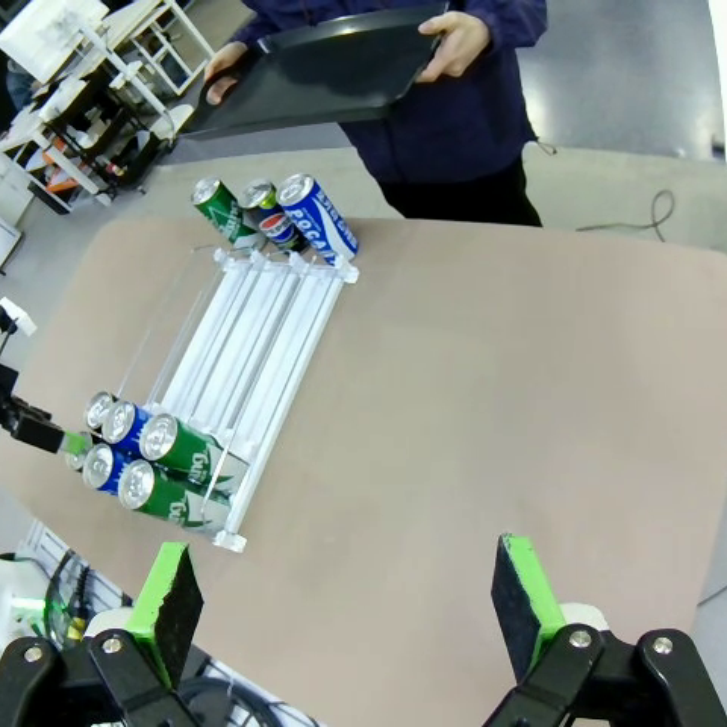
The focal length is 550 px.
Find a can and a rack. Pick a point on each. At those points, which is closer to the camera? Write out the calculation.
Can: at (315, 215), depth ≈ 64.3 cm
Rack: at (241, 352), depth ≈ 72.6 cm
Comparison: 64.3 < 72.6
Answer: can
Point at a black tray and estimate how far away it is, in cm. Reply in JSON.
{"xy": [343, 68], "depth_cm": 59.7}
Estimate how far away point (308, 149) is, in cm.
237.0
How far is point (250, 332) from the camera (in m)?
0.73
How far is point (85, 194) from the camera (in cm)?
326.0
